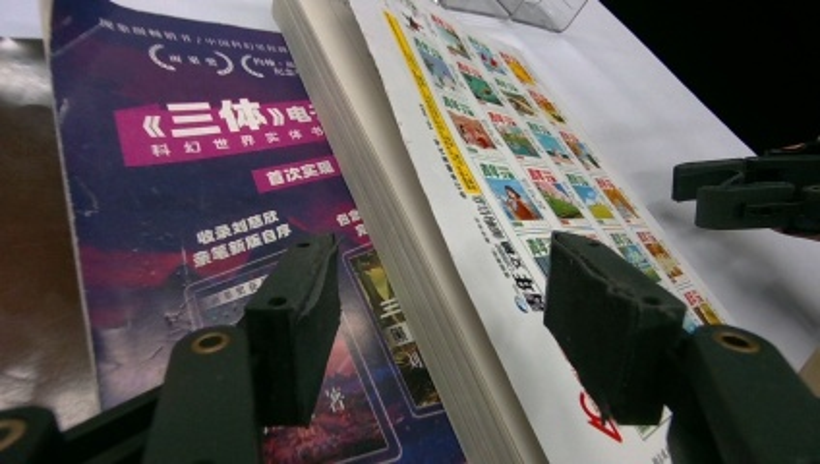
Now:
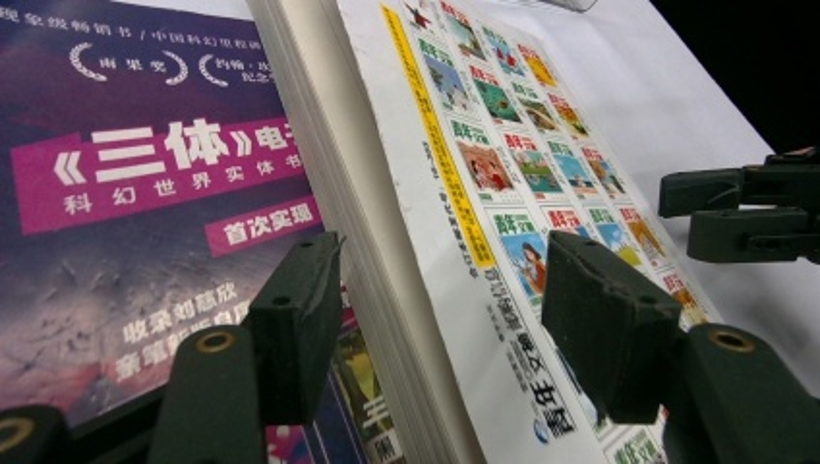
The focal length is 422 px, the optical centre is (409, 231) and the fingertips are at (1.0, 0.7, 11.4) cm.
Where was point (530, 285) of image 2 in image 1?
[511, 213]
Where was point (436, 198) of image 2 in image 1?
[431, 141]
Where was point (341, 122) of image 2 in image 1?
[356, 95]
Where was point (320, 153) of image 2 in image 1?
[338, 118]
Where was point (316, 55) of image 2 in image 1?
[333, 47]
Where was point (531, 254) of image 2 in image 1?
[512, 193]
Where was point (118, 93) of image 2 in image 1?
[184, 79]
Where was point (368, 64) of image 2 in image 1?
[375, 45]
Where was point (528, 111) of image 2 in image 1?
[510, 99]
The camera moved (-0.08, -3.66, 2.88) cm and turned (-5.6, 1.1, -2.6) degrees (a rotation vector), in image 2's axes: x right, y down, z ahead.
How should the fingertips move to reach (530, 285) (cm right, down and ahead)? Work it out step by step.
Same point in image 1: (511, 213)
Lens distortion: small
Corrected for the turn = (511, 213) rotated by (5.6, -1.1, 2.6) degrees = (505, 176)
Shift in y = 176 - 285 = -109 px
Pixels from centre = 176 - 231 = -55 px
Depth = (focal length * move down - pixels from centre * move ahead) / shift = (422 * (-3.66) - (-55) * 2.88) / (-109) = (-1544.52 - (-158.4)) / (-109) = -1386.12 / (-109) = 12.7 cm
Right of the camera = (x - centre x) * depth / focal length = (530 - 409) * 12.7 / 422 = 3.6 cm
Down from the camera = (y - centre y) * depth / focal length = (285 - 231) * 12.7 / 422 = 1.6 cm
Offset = (right, down, depth) - fingertips = (3.6, 1.6, 12.7) - (1.0, 0.7, 11.4) = (2.6, 0.9, 1.3) cm
Is that point where the fingertips would close? maybe
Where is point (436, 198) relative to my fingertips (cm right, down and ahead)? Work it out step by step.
Same point in image 1: (431, 141)
Lens distortion: small
Corrected for the turn = (431, 141) rotated by (5.6, -1.1, 2.6) degrees = (428, 98)
Shift in y = 98 - 198 = -100 px
Pixels from centre = 98 - 231 = -133 px
Depth = (focal length * move down - pixels from centre * move ahead) / shift = (422 * (-3.66) - (-133) * 2.88) / (-100) = (-1544.52 - (-383.04)) / (-100) = -1161.48 / (-100) = 11.6 cm
Right of the camera = (x - centre x) * depth / focal length = (436 - 409) * 11.6 / 422 = 0.7 cm
Down from the camera = (y - centre y) * depth / focal length = (198 - 231) * 11.6 / 422 = -0.9 cm
Offset = (right, down, depth) - fingertips = (0.7, -0.9, 11.6) - (1.0, 0.7, 11.4) = (-0.3, -1.6, 0.2) cm
Is that point where the fingertips would close? maybe
